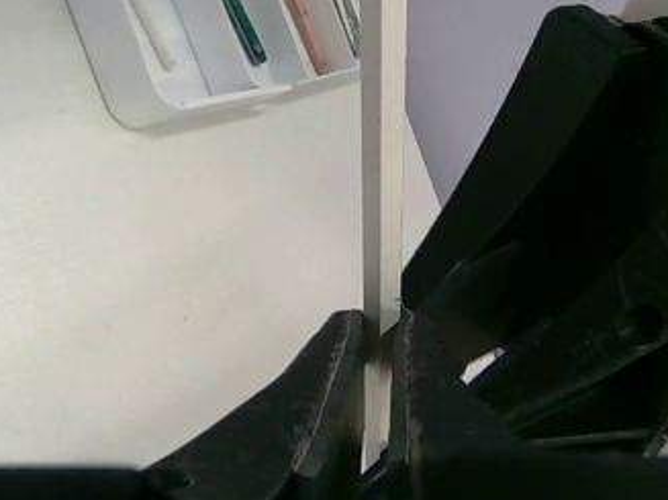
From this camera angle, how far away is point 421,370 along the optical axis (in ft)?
0.364

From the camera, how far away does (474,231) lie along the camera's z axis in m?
0.178

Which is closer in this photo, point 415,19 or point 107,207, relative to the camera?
point 107,207

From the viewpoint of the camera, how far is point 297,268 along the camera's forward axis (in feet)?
1.985

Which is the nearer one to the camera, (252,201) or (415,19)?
(252,201)

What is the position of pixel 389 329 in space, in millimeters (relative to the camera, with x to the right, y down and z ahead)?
(10, 14, 140)

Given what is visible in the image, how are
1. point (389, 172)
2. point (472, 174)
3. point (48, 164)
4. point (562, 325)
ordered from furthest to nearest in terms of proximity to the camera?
point (48, 164), point (472, 174), point (562, 325), point (389, 172)

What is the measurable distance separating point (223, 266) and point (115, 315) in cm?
9.8

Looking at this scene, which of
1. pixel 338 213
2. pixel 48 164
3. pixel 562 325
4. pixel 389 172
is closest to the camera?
pixel 389 172

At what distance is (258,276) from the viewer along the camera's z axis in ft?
1.862

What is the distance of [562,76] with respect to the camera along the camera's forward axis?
0.551ft

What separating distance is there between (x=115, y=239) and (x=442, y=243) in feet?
1.070

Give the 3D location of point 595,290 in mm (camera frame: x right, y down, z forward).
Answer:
(54, 8, 160)

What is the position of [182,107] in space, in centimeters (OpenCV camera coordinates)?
(-8.9, -8.5, 48.4)

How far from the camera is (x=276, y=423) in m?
0.093

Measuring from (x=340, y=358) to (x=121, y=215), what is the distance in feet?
1.255

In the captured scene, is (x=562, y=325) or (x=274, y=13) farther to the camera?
(x=274, y=13)

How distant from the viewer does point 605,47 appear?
0.529ft

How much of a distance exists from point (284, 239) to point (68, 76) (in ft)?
0.646

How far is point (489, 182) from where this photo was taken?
0.585 feet

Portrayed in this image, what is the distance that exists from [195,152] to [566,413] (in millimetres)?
407

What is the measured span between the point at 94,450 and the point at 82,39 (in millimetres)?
237

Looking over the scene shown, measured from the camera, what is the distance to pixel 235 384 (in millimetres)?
524
